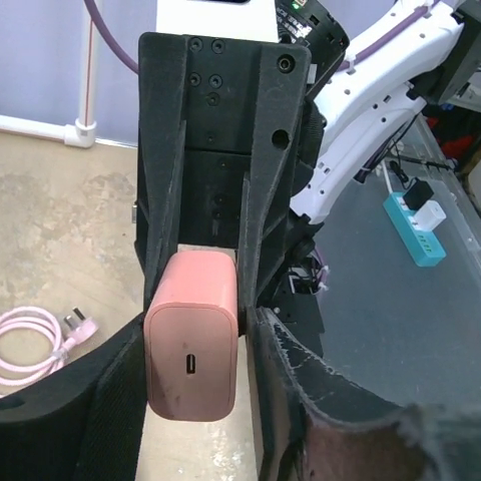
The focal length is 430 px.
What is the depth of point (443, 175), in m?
1.037
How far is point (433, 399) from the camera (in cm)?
63.2
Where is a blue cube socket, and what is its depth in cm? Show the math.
Position in the image: (421, 243)
Edge pixels: (392, 193), (434, 265)
Apparent span = sqrt((434 - 392)^2 + (265 - 193)^2) = 83 px
Physical span ≈ 16.5 cm
Distance = focal length * physical span / apparent span = 430 * 16.5 / 83 = 85.5 cm
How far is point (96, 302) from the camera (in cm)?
56.8
